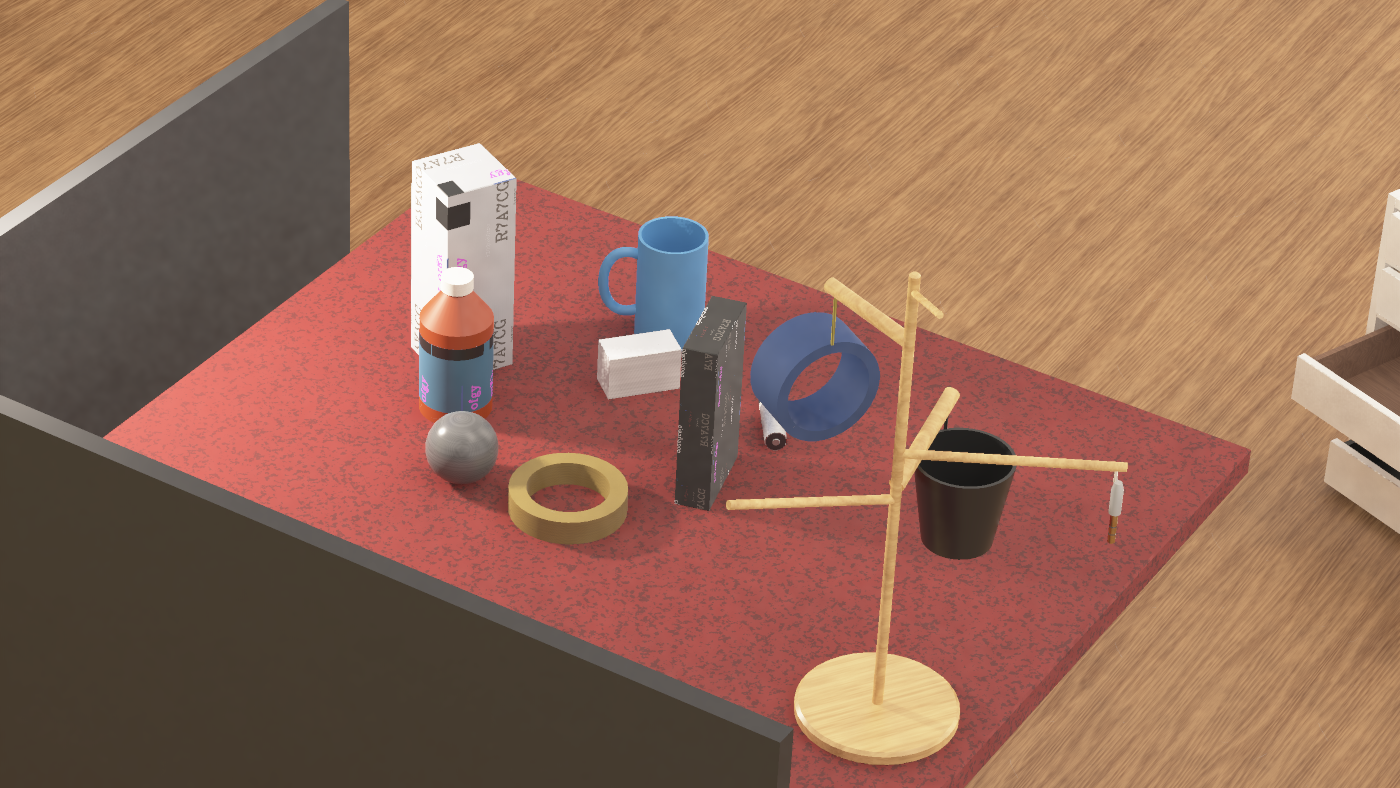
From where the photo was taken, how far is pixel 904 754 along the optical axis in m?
3.428

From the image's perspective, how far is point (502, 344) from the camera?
3881mm

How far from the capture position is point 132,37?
6201 millimetres

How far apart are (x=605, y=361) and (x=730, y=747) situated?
843 millimetres

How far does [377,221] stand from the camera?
228.46 inches

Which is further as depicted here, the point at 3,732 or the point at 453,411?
the point at 453,411

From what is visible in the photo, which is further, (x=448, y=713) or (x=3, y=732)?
(x=3, y=732)

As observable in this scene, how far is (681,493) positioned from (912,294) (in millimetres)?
543

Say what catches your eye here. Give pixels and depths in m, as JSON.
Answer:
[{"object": "box", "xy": [465, 235], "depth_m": 3.787}]

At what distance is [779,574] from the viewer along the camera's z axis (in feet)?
11.964

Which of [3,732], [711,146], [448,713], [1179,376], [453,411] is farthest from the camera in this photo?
[711,146]

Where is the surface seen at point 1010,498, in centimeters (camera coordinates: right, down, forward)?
(28.5, 9.6, 375.8)

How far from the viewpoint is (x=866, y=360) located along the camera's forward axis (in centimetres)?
337.4

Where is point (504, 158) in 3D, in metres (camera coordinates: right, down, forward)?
(-0.284, -0.342, 5.959)

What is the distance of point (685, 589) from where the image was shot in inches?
142.61

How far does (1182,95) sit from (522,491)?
2.712 m

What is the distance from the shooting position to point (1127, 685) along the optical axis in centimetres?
500.5

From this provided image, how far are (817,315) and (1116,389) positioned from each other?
220.5cm
